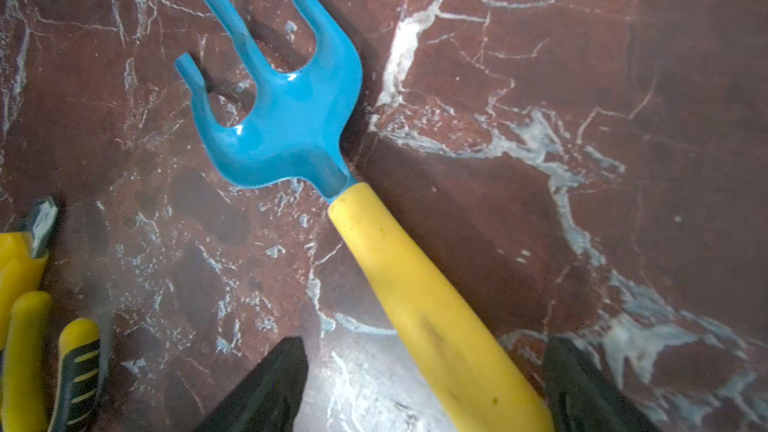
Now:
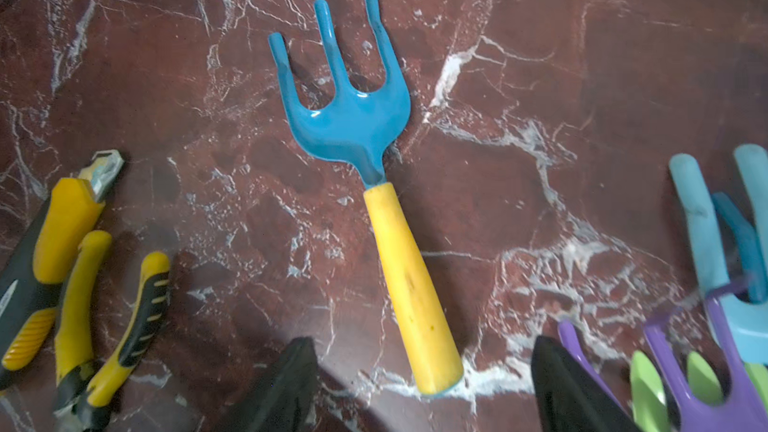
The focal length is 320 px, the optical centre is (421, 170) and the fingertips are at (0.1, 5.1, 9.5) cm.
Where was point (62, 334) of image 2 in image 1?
[5, 408]
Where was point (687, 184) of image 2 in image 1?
out of view
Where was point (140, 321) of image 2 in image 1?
[65, 403]
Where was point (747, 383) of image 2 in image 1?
out of view
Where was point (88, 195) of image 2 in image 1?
[24, 250]
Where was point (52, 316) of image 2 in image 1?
out of view
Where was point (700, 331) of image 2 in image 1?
out of view
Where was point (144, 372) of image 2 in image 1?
out of view
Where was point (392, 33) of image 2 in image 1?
out of view
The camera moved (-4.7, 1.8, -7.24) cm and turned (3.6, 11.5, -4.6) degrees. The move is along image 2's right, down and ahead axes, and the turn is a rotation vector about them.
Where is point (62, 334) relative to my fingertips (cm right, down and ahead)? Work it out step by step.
Same point in image 1: (5, 408)
Lens distortion: small
Without the rotation = (5, 408) rotated by (-3.6, -11.5, 4.6) degrees = (-308, 496)
Parallax in x = -308 − 62 = -370 px
Pixels from centre = -308 − 421 = -729 px
Depth = (focal length × move right − pixels from centre × move ahead) ÷ parallax = (320 × (-4.7) − (-729) × (-7.24)) ÷ (-370) = (-1504 − 5277.96) ÷ (-370) = -6781.96 ÷ (-370) = 18.3 cm
Right of the camera ≈ -20.6 cm
Down from the camera ≈ 8.8 cm
From the fingertips = (right, down, depth) − fingertips = (-20.6, 8.8, 18.3) − (0.1, 5.1, 9.5) = (-20.7, 3.7, 8.8) cm
Is that point where the fingertips would close? no
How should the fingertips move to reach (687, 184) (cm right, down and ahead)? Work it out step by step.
Same point in image 1: out of view, so can't triangulate
Depth ≈ 17.1 cm
Right of the camera = (x − centre x) × depth ÷ focal length = (687 − 421) × 17.1 ÷ 320 = 14.2 cm
Down from the camera = (y − centre y) × depth ÷ focal length = (184 − 170) × 17.1 ÷ 320 = 0.7 cm
From the fingertips = (right, down, depth) − fingertips = (14.2, 0.7, 17.1) − (0.1, 5.1, 9.5) = (14.1, -4.4, 7.6) cm
Is that point where the fingertips would close? no
